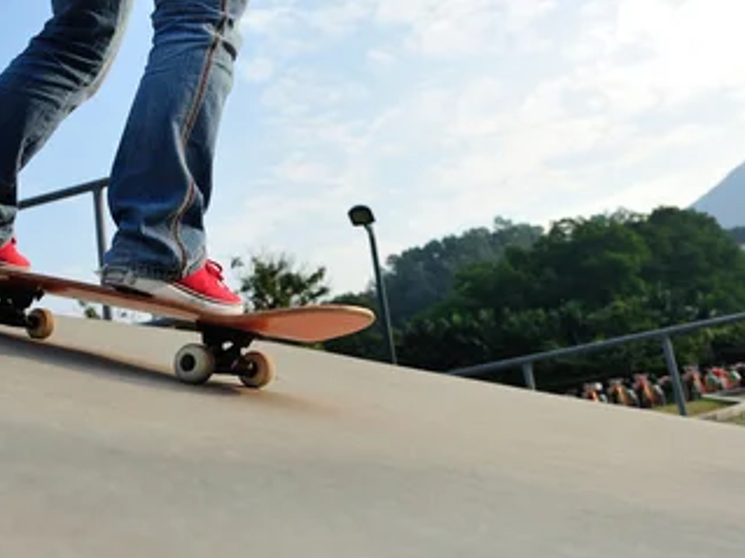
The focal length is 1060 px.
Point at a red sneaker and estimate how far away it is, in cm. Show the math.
Location: (192, 290)
Endpoints: (113, 283), (241, 297)
Size in the image = √((241 − 113)² + (297 − 283)²) = 129 px
Real size ≈ 19.4 cm
Depth = focal length × real size / size in the image = 1060 × 19.4 / 129 = 159.4 cm
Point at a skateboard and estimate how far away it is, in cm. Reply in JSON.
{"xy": [204, 323], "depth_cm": 166.6}
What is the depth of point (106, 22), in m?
1.914
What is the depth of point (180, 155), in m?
1.558
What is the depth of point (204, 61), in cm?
160.9
